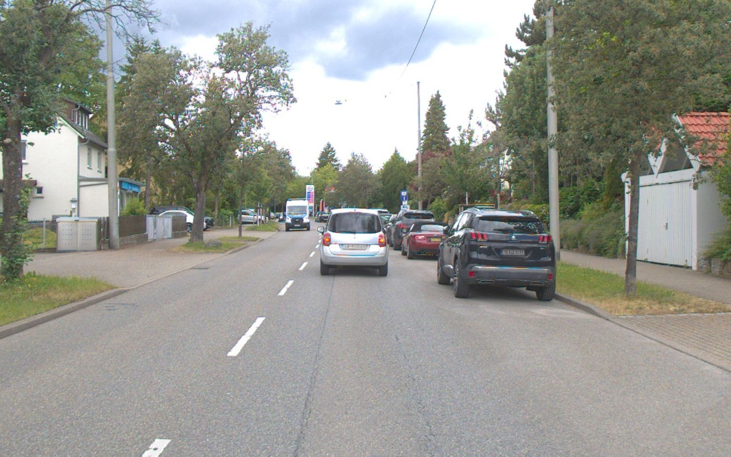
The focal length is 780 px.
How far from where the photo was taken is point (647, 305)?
13107 millimetres

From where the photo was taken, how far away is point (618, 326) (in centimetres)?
1117

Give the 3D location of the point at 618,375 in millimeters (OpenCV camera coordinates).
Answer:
(2485, 1373, 7651)

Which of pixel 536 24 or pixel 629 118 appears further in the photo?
pixel 536 24

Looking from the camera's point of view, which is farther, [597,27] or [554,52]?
[554,52]

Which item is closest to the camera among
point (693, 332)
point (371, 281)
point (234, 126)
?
point (693, 332)

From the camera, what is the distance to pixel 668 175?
20.6 metres

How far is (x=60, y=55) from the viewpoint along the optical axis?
17.3 metres

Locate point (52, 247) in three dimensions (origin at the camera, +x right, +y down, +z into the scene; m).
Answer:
(-11.77, 0.69, 29.22)

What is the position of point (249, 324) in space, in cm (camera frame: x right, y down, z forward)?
(-159, 126, 1070)

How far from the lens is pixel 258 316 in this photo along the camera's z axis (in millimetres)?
11561

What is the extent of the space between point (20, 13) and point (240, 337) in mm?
7976

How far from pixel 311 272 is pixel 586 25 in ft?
30.7

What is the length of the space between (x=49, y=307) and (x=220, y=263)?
1211cm

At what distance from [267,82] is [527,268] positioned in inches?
892

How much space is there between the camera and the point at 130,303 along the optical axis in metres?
13.8

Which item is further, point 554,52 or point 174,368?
point 554,52

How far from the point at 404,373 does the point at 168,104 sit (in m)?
29.7

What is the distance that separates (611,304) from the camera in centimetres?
1344

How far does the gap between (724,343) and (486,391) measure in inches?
170

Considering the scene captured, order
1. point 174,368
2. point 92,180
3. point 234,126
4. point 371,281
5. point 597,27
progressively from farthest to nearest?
1. point 92,180
2. point 234,126
3. point 371,281
4. point 597,27
5. point 174,368

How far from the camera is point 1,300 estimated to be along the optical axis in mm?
12621

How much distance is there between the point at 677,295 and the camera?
14076 millimetres
